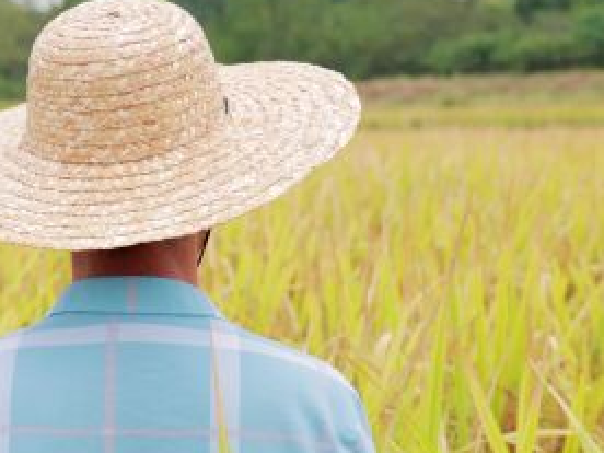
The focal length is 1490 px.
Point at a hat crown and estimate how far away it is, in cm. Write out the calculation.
Pixel: (121, 84)
Edge pixels: (29, 97), (215, 68)
Span in pixels = √((215 - 29)² + (97 - 68)²) = 188 px
Real span ≈ 17.2 cm
Depth = focal length × real span / span in pixels = 1490 × 17.2 / 188 = 136.3 cm
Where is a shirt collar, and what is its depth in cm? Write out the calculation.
Pixel: (134, 298)
Edge pixels: (60, 296), (219, 311)
Span in pixels = √((219 - 60)² + (311 - 296)²) = 160 px
Real span ≈ 14.2 cm
Depth = focal length × real span / span in pixels = 1490 × 14.2 / 160 = 132.2 cm
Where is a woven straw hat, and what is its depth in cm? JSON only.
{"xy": [132, 134], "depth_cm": 136.5}
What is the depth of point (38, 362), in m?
1.31
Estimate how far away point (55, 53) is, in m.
1.37
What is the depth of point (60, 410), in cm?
130.2
